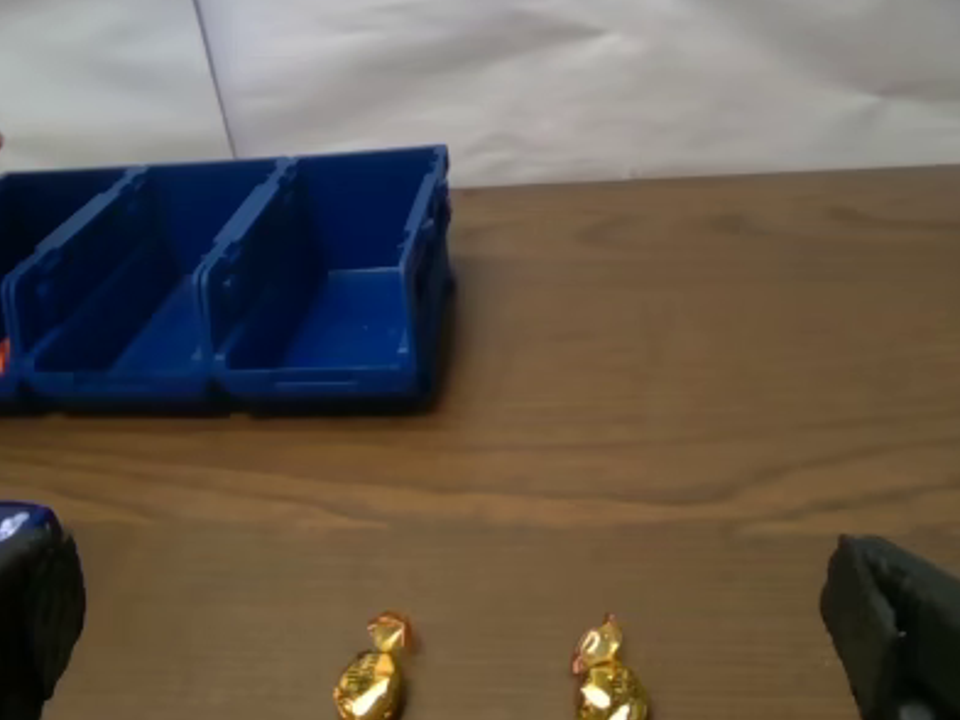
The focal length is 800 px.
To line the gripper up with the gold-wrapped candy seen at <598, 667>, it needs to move 0.042 m right.
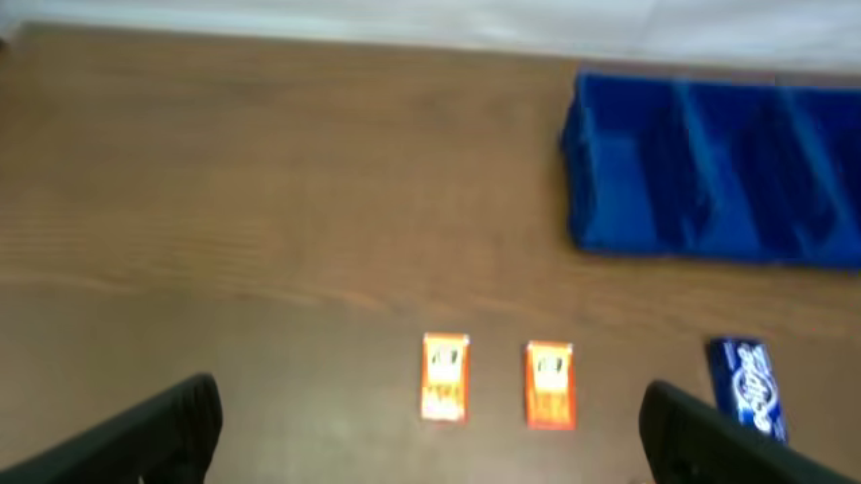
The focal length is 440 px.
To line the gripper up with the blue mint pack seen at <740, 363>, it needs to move 0.239 m right.
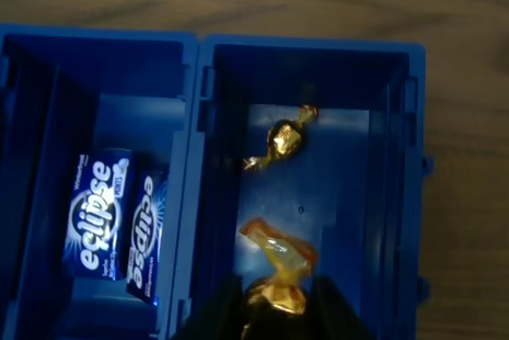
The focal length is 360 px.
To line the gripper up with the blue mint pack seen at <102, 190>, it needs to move 0.108 m left.
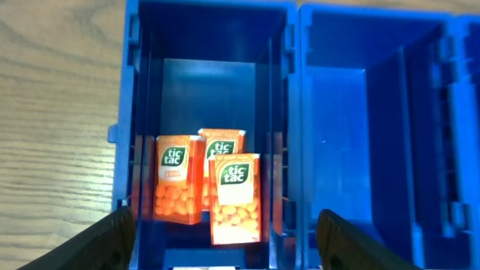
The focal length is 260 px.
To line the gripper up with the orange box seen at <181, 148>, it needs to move 0.032 m left.
